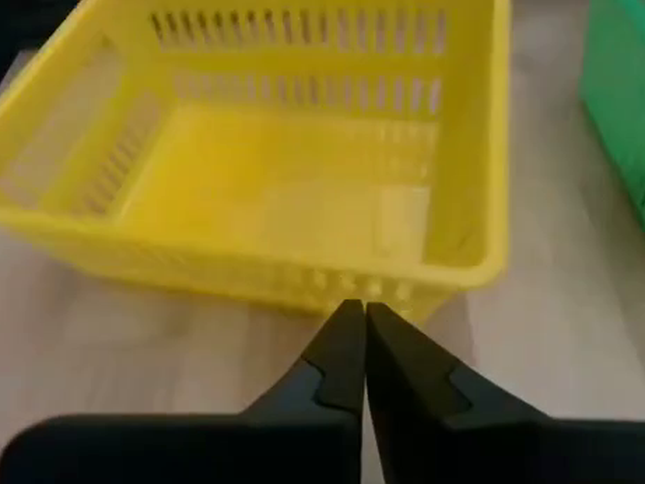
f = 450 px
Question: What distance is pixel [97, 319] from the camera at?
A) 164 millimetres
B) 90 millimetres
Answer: A

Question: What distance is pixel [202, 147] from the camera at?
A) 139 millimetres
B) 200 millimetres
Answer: B

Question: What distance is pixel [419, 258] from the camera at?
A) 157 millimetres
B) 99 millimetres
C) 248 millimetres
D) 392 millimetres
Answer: A

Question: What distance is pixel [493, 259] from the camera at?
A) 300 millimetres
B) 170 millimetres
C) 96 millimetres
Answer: C

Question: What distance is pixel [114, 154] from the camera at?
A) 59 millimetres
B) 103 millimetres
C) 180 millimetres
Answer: C

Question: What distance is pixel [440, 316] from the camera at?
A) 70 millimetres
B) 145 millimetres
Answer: B

